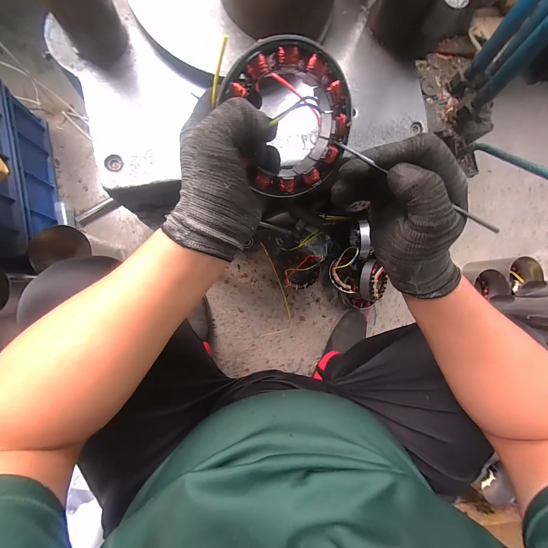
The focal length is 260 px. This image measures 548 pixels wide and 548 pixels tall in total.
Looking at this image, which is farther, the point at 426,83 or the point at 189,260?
the point at 426,83

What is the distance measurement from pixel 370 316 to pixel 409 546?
68.2 cm

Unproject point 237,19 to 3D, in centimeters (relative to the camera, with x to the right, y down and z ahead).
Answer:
(-4.6, -31.8, 32.7)

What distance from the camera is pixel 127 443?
0.321m

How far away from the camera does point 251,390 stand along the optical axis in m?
0.371

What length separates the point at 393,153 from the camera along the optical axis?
0.709 ft

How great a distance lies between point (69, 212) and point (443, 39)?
0.938 m

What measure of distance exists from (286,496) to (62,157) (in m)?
0.912

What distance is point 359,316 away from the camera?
775 millimetres

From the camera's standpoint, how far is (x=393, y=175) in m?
0.217

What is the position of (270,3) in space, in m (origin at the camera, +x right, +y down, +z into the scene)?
(-0.003, -0.299, 0.290)

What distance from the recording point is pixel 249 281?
0.775 meters

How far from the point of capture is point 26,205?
1.913 ft

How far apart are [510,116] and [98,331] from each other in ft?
4.804

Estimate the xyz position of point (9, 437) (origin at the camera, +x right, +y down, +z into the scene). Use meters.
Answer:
(-0.186, 0.115, 0.184)

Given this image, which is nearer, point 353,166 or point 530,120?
point 353,166

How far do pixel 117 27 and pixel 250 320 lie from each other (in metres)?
0.640

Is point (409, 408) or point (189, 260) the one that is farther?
point (409, 408)

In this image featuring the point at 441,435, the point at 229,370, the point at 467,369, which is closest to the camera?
the point at 467,369

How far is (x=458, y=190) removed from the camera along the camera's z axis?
0.216m

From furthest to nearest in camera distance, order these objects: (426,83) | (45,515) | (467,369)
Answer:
(426,83)
(467,369)
(45,515)

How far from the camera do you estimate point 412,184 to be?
0.676 ft

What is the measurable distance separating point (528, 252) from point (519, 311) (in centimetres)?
44.2
